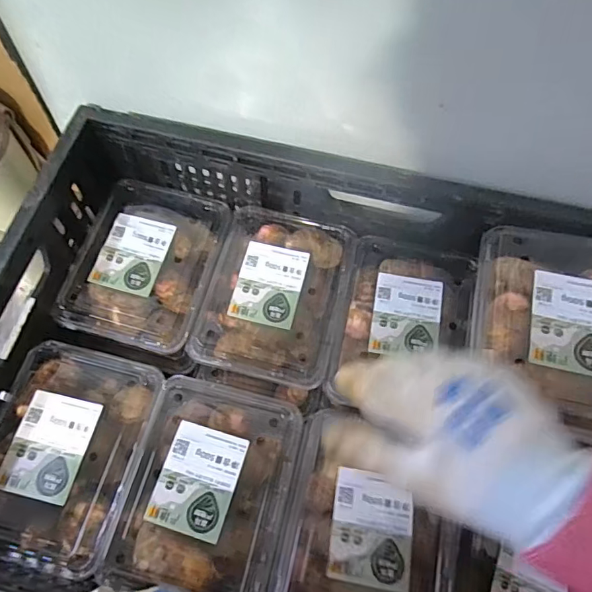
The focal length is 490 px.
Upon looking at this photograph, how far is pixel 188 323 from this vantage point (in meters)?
0.463

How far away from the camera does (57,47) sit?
0.427 meters

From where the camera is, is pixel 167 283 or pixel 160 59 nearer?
pixel 160 59

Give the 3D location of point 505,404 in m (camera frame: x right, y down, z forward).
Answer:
(0.107, 0.056, 0.256)

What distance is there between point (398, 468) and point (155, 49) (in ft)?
1.276

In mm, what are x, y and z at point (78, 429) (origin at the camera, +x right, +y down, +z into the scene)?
(-178, 109, 394)

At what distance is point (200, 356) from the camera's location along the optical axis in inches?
17.86

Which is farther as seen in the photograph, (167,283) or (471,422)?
(167,283)

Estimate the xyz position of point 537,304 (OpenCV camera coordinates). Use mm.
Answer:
(188, 7, 389)

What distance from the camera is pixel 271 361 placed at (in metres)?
0.473

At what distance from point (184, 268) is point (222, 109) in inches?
6.01

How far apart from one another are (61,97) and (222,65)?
167mm

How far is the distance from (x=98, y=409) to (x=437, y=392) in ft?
0.921

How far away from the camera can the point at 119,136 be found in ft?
1.530

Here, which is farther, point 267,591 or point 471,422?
point 267,591

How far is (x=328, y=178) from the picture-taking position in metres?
0.453

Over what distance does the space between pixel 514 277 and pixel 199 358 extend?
285mm

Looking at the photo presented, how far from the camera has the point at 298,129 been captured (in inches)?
17.06

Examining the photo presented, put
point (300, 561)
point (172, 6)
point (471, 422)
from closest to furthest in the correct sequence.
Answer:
point (471, 422), point (300, 561), point (172, 6)

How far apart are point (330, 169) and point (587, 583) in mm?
344

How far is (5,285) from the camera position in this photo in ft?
1.285

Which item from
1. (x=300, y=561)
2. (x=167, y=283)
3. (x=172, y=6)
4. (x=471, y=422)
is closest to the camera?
(x=471, y=422)

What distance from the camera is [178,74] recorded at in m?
0.431
